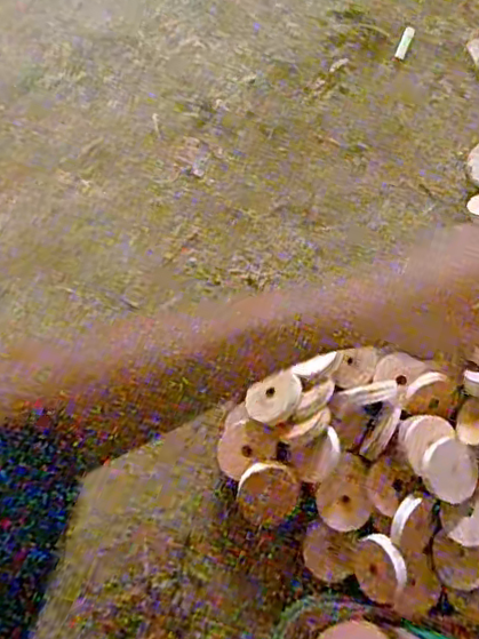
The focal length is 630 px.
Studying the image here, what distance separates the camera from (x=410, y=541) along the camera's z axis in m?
0.552

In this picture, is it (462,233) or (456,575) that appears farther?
(462,233)

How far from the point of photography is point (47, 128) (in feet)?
2.264

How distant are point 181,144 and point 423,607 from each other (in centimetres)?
47.8

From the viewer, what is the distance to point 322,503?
0.573 m

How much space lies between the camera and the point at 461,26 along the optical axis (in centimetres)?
62.2

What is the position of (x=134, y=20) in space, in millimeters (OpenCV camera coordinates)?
(-120, -336, 694)

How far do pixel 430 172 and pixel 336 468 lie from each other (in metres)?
0.298

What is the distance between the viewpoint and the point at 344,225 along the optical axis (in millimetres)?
622

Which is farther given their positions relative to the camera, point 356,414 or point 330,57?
point 330,57

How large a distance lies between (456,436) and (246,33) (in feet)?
1.538

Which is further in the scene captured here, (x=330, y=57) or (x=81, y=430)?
(x=330, y=57)

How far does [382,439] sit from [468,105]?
348 mm

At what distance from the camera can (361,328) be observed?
0.599 m

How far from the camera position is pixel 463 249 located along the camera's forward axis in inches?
23.50

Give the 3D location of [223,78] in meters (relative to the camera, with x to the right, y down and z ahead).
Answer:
(-0.019, -0.261, 0.668)

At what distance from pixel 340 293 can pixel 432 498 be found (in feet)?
0.641

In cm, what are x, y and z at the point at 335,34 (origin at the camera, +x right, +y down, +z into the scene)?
(10.2, -31.0, 64.8)

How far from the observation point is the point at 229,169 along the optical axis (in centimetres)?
65.5

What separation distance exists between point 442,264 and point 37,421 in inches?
14.73

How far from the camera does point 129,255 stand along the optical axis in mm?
647
